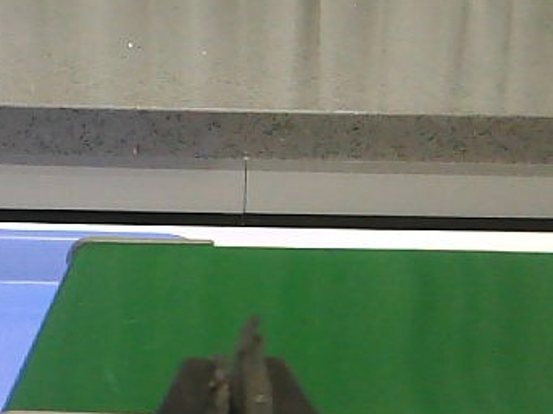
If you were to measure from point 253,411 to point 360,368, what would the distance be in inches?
9.67

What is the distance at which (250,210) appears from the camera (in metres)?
0.63

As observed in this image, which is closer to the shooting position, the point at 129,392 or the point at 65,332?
the point at 129,392

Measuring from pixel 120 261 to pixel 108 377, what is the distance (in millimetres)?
103

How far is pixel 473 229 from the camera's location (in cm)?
64.4

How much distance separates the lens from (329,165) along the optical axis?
613mm

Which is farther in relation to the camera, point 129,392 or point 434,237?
point 434,237

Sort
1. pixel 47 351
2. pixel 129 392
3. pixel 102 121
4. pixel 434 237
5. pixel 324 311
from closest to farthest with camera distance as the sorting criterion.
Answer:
1. pixel 129 392
2. pixel 47 351
3. pixel 324 311
4. pixel 102 121
5. pixel 434 237

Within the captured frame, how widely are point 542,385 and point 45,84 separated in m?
0.45

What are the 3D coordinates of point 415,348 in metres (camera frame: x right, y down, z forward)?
(0.061, 0.063, 0.353)

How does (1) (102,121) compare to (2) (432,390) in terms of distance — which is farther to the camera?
(1) (102,121)

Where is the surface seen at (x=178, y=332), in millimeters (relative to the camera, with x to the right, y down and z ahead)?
(-45, 57, 356)

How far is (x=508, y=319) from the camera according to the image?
0.38 metres

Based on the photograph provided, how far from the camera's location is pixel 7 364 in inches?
17.18

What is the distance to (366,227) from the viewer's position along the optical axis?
643 millimetres

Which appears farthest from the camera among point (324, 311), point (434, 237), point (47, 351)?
point (434, 237)

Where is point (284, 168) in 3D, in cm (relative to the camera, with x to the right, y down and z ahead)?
(0.6, -3.0, 61.5)

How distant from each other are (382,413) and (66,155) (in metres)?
0.37

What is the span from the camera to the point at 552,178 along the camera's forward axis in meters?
0.63

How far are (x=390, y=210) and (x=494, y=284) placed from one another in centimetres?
23.0

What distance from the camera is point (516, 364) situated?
0.34 m

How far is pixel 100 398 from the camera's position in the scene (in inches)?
12.18

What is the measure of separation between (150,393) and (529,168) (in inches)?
15.92
